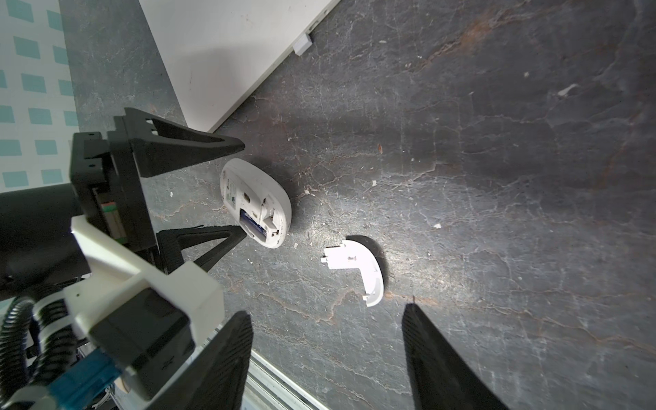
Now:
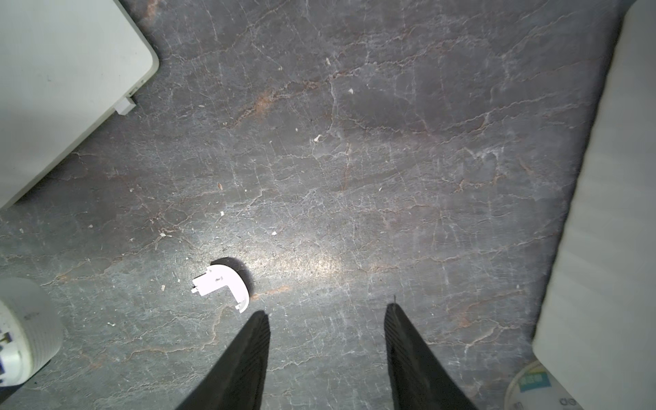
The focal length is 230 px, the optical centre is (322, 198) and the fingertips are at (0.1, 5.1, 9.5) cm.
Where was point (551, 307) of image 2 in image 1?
out of view
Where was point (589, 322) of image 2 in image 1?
out of view
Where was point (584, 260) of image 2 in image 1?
out of view
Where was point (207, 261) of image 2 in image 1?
[344, 234]
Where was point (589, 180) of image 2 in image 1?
out of view
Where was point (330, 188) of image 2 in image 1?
[564, 181]
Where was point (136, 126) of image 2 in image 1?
[307, 69]
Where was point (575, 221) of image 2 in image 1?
out of view
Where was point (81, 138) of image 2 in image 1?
[259, 82]
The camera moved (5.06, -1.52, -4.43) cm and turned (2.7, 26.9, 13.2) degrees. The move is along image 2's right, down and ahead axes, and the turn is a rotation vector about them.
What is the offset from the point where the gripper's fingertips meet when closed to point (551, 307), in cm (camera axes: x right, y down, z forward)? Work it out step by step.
Same point in image 1: out of view, so can't triangulate
Depth by eye ≈ 22.4 cm
Right of the camera ≈ 22.4 cm
Down from the camera ≈ 9.9 cm
Offset = (right, down, depth) − fingertips = (22.4, 9.9, 22.4) − (0.1, 5.1, 9.5) = (22.3, 4.8, 12.9) cm
Between the fingers? no
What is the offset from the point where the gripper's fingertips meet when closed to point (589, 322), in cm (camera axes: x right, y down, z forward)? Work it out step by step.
Same point in image 1: out of view, so can't triangulate
Depth by eye ≈ 18.9 cm
Right of the camera ≈ 22.1 cm
Down from the camera ≈ 9.5 cm
Offset = (right, down, depth) − fingertips = (22.1, 9.5, 18.9) − (0.1, 5.1, 9.5) = (22.0, 4.4, 9.4) cm
Between the fingers? no
